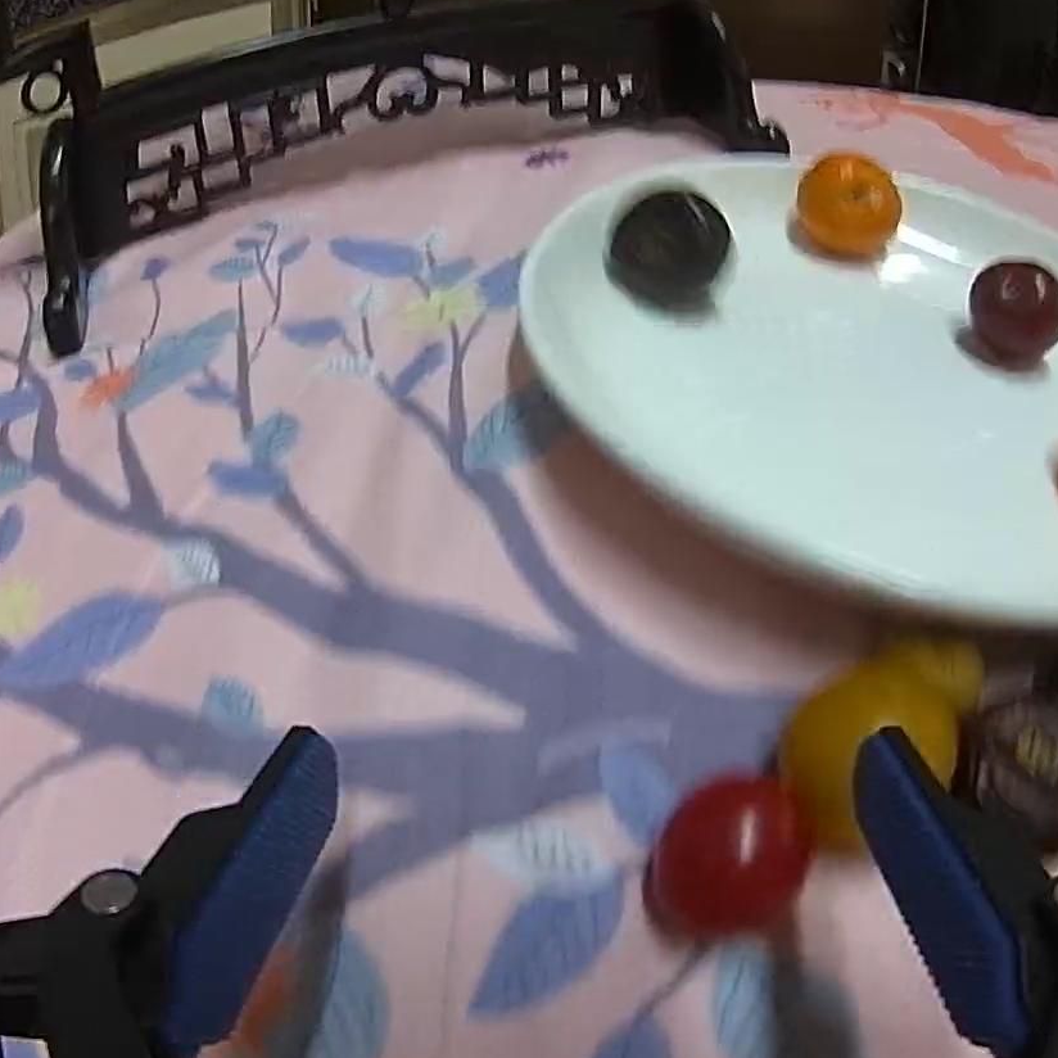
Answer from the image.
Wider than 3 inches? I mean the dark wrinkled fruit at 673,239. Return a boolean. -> false
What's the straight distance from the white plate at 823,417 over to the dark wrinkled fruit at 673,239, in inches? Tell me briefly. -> About 3 inches apart.
